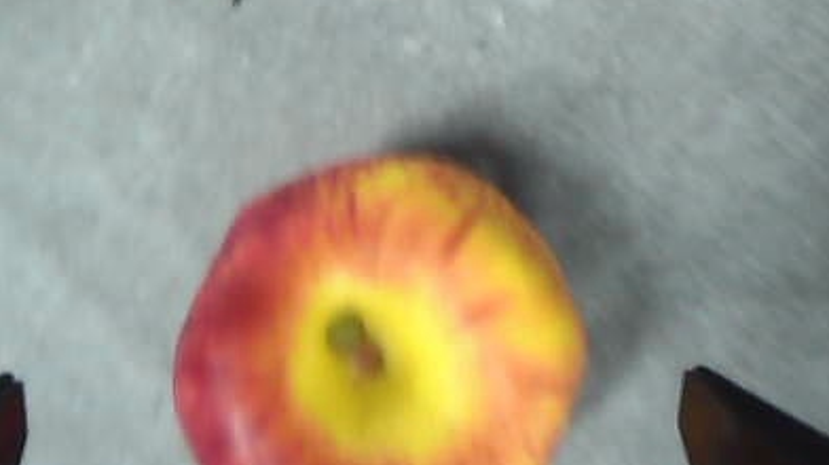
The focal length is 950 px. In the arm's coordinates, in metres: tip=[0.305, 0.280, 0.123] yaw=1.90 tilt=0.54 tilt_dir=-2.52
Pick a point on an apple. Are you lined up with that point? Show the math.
Apple: at (379, 354)
Where the gripper would land: (389, 384)
Gap right in the image ≈ -0.002 m
Gap up in the image ≈ 0.005 m
Image right, in the arm's axes = (cos(yaw), sin(yaw)) = (cos(1.90), sin(1.90)) = (-0.323, 0.946)
Image up, in the arm's axes = (-sin(yaw), cos(yaw)) = (-0.946, -0.323)
Move = gap right × image right + gap up × image up = -0.002 × (-0.323, 0.946) + 0.005 × (-0.946, -0.323) = (-0.004, -0.004) m
Target = tip + move = (0.305, 0.280) + (-0.004, -0.004) = (0.301, 0.276) m
Distance to move = √((-0.004)² + (-0.004)²) = 0.006 m
Lined up (within 0.02 m)? 0.006 < 0.02, so yes
